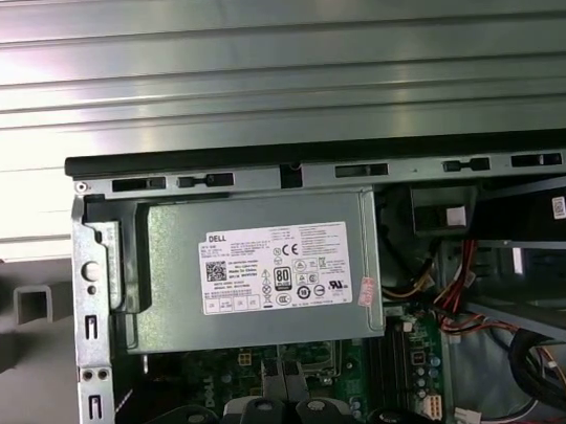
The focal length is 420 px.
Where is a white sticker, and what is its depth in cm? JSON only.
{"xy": [295, 266], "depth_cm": 21.6}
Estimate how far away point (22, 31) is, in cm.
37.9
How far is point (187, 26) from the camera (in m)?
0.383
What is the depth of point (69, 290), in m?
0.354
